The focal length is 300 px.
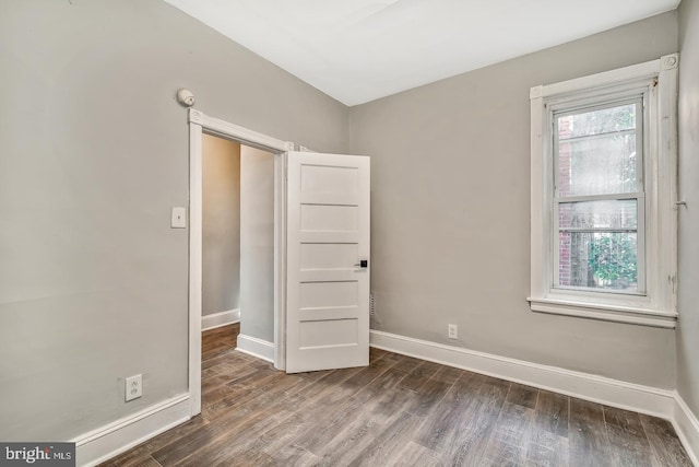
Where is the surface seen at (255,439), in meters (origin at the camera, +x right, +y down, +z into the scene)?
(-0.57, 1.23, 1.79)

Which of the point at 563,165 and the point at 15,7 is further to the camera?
the point at 563,165

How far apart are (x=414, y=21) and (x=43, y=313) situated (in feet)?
9.20

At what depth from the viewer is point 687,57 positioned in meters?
1.82

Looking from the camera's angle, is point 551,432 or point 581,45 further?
point 581,45

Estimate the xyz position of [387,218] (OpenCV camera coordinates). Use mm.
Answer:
(409, -166, 3234)

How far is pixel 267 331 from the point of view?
3.00 metres

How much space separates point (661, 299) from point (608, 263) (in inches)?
14.2

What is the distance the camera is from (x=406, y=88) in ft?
10.1

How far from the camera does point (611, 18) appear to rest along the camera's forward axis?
81.4 inches

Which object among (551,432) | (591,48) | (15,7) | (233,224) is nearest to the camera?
(15,7)

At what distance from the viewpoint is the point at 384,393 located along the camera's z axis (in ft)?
7.69

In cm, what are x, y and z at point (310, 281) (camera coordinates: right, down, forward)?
(-36, 44, 276)

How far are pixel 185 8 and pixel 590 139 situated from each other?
3.09 metres

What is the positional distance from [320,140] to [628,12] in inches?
99.0

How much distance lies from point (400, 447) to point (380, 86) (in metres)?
3.05

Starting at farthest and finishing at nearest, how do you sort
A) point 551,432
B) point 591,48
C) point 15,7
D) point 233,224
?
point 233,224, point 591,48, point 551,432, point 15,7

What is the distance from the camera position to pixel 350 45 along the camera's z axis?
7.88 ft

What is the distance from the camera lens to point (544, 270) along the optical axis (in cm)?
243

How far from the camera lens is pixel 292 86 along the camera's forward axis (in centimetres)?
281

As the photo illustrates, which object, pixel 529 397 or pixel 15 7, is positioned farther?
pixel 529 397

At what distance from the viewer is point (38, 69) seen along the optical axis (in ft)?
4.73

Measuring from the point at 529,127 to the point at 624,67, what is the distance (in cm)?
66
